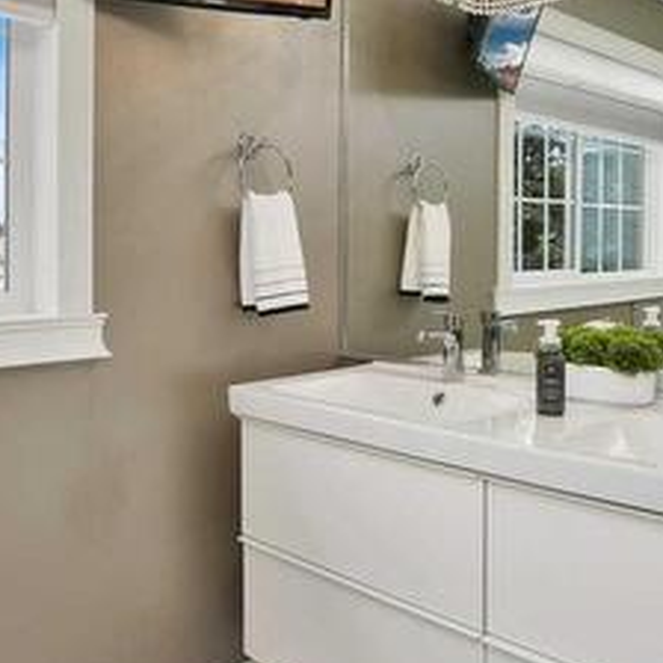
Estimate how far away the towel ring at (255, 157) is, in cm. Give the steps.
Endpoints: (235, 163), (292, 163)
Actual span: about 14.5 cm
Span in pixels = 292 - 235 = 57 px
Focal length: about 810 px
Depth = focal length * actual span / span in pixels = 810 * 14.5 / 57 = 206.1 cm
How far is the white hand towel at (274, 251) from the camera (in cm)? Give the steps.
Endpoints: (270, 192), (274, 311)
Actual span: about 29.3 cm
Span in pixels = sqrt((274 - 270)^2 + (311 - 192)^2) = 119 px
Depth = focal length * actual span / span in pixels = 810 * 29.3 / 119 = 199.4 cm
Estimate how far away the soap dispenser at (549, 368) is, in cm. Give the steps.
Endpoints: (550, 318), (550, 417)
Actual span: about 20.3 cm
Span in pixels = 417 - 318 = 99 px
Depth = focal length * actual span / span in pixels = 810 * 20.3 / 99 = 166.1 cm
